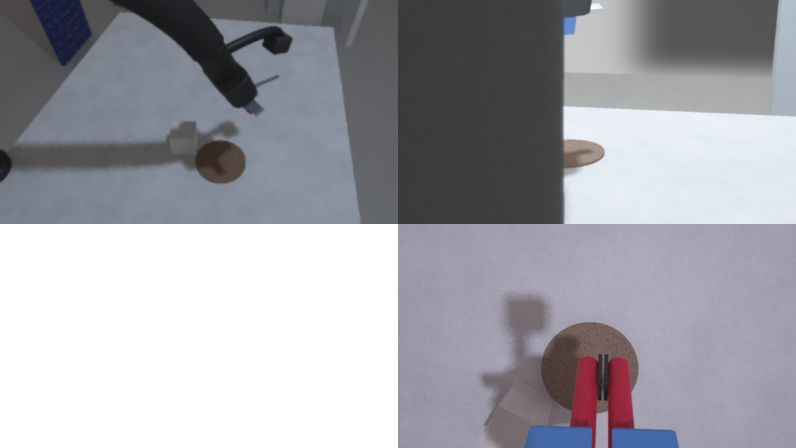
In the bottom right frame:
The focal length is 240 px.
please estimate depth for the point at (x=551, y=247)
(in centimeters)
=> About 21 cm.
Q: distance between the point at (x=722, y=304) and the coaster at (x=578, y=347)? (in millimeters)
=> About 143 mm.
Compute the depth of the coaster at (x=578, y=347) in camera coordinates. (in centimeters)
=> About 23 cm.
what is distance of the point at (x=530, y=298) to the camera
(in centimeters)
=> About 22 cm.
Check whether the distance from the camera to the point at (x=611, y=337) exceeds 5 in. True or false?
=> True.
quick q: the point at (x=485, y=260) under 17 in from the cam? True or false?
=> True.
